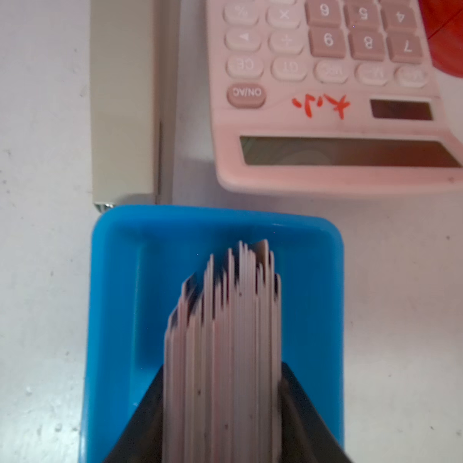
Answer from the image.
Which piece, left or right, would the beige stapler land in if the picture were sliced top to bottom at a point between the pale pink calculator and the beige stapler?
left
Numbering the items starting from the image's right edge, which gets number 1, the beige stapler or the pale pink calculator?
the pale pink calculator
